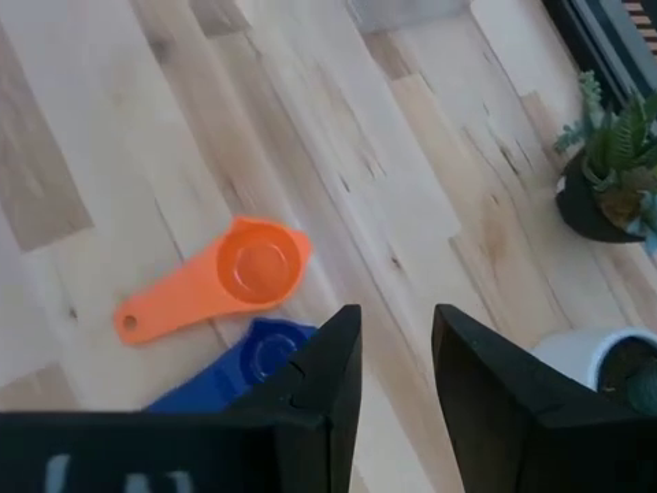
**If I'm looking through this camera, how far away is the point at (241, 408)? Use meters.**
0.062 meters

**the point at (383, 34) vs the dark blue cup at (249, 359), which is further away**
The point at (383, 34)

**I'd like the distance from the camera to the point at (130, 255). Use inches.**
12.5 inches

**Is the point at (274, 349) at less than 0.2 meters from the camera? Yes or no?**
No

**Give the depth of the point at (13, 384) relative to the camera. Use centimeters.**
28.4 centimeters

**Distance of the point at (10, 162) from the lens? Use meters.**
0.313 meters

